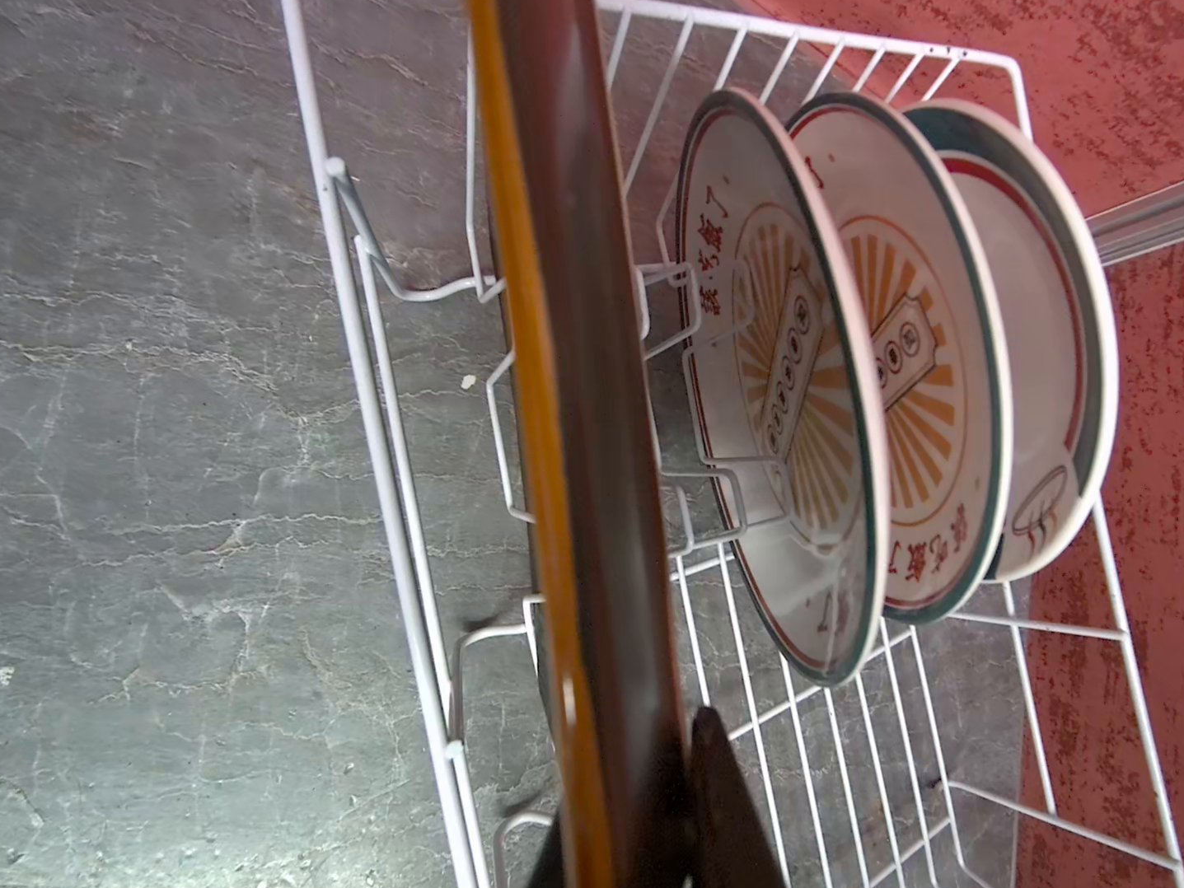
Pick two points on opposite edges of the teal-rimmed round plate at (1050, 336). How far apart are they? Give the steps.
Physical span ≈ 14.2 cm
Edge pixels: (989, 111), (1069, 545)
Span in pixels = √((1069 − 989)² + (545 − 111)²) = 441 px
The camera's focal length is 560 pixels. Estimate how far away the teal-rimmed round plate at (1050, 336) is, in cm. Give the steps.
Depth = focal length × physical span / span in pixels = 560 × 14.2 / 441 = 18.0 cm
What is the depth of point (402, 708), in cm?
23.9
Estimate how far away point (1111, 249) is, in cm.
51.1
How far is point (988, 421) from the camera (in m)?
0.149
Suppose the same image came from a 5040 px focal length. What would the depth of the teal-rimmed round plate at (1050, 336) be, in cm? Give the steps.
Depth = focal length × physical span / span in pixels = 5040 × 14.2 / 441 = 162.3 cm
